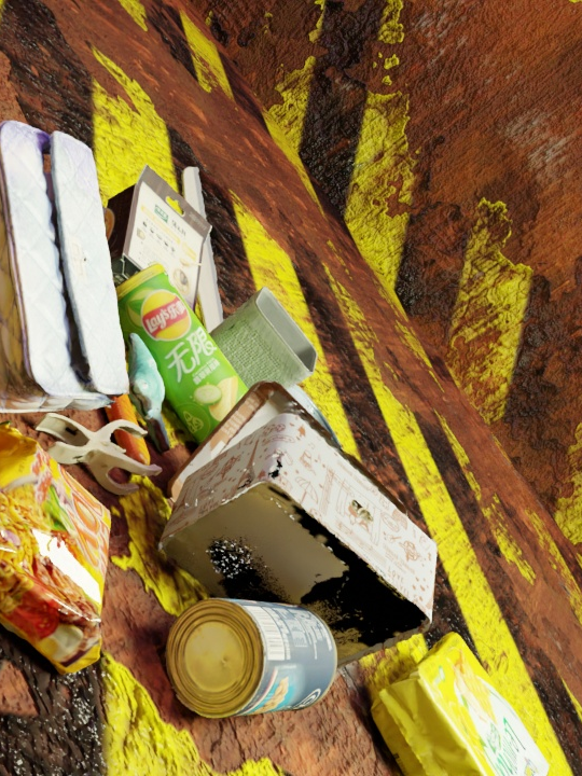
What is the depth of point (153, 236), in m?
1.004
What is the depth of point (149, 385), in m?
0.835
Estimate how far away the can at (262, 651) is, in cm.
66.6
